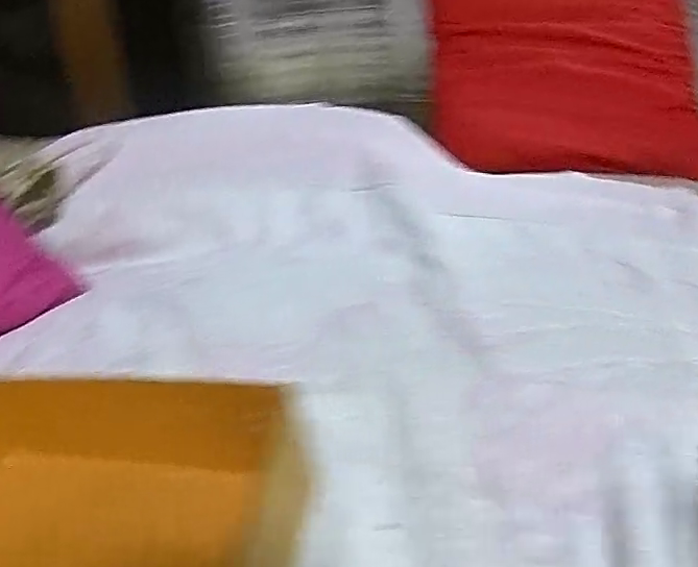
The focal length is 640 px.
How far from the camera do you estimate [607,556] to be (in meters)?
0.24

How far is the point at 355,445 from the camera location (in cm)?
32.8

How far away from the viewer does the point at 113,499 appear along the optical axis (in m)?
0.29

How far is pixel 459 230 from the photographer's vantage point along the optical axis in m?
0.56

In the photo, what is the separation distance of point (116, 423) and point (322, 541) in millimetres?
117

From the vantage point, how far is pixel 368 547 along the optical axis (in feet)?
0.88

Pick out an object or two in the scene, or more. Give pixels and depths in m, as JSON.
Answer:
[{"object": "red pillow", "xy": [569, 59], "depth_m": 0.842}, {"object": "pale pink sheet", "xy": [464, 299], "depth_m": 0.447}, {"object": "open orange box", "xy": [110, 549], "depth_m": 0.266}]

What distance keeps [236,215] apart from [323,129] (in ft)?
0.49

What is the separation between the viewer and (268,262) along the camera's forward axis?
552 millimetres

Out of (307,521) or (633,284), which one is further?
(633,284)

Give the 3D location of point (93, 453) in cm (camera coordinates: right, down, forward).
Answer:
(-13.8, 8.5, 31.7)

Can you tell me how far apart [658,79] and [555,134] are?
195mm

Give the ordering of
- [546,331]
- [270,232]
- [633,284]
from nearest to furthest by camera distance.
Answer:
[546,331] → [633,284] → [270,232]

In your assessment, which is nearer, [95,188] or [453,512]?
[453,512]

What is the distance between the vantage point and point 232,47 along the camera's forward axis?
42.53 inches

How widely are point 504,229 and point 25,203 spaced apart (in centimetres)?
47.9

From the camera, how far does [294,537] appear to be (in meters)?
0.25

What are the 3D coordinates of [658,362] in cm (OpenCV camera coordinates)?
(19.1, 3.9, 36.2)
